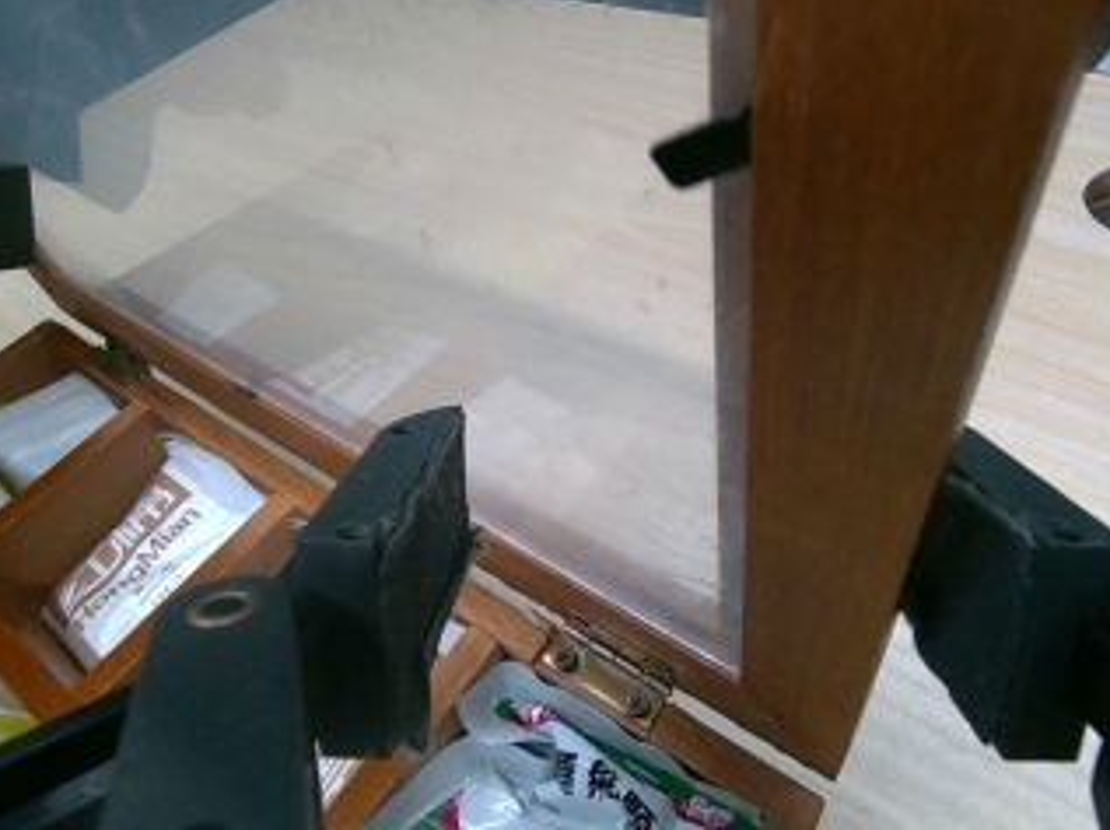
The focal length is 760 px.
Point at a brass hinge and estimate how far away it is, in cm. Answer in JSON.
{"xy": [590, 660], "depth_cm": 14.2}
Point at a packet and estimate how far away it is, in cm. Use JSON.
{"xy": [197, 506], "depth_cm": 20.0}
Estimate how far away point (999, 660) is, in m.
0.071
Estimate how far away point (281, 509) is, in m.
0.175
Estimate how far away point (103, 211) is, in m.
0.171
